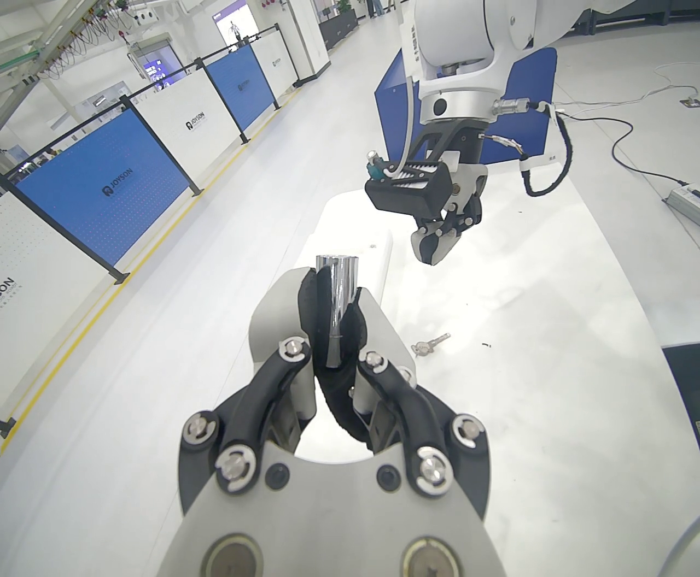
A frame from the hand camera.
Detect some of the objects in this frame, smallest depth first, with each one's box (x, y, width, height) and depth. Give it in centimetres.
small metal key: [411, 333, 40, 23]; 40.8 cm
blue partition panel: [375, 48, 182, 116]; 54.2 cm
blue partition panel: [18, 110, 171, 155]; 239.9 cm
white partition panel: [136, 69, 104, 116]; 324.6 cm
blue partition panel: [206, 44, 68, 86]; 399.2 cm
display screen: [144, 59, 29, 30]; 415.5 cm
display screen: [213, 0, 46, 45]; 474.7 cm
white partition panel: [251, 30, 47, 68]; 476.6 cm

